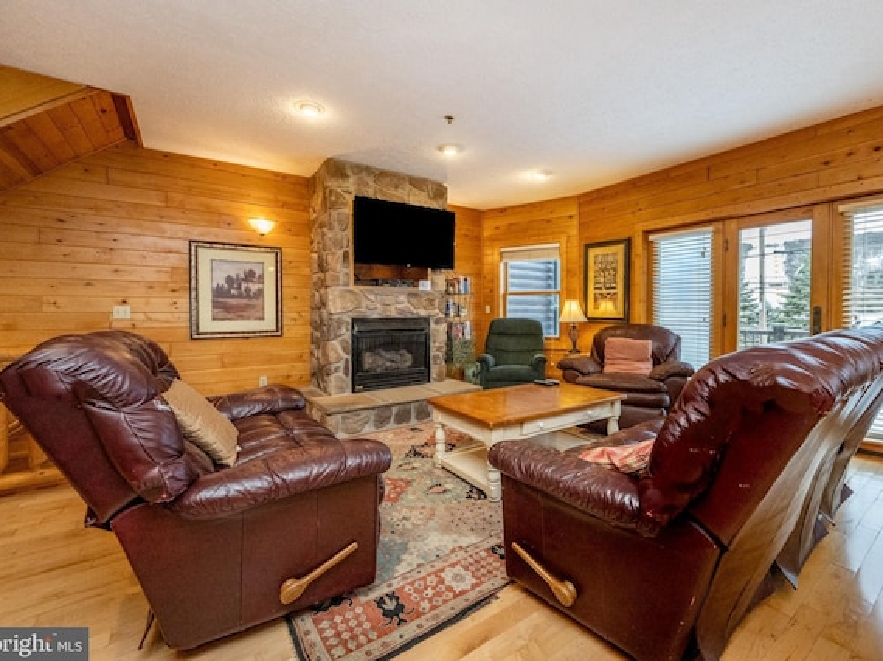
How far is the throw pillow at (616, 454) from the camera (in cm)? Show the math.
Opposite edges: (578, 456), (653, 444)
True span ≈ 26.9 cm
Span in pixels = √((653 - 578)² + (456 - 444)²) = 76 px
Focal length ≈ 420 px
Depth = focal length · true span / span in pixels = 420 · 26.9 / 76 = 148.7 cm
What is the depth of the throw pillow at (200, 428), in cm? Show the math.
Opposite edges: (162, 393), (238, 457)
True span ≈ 36.7 cm
Span in pixels = √((238 - 162)² + (457 - 393)²) = 99 px
Depth = focal length · true span / span in pixels = 420 · 36.7 / 99 = 155.7 cm
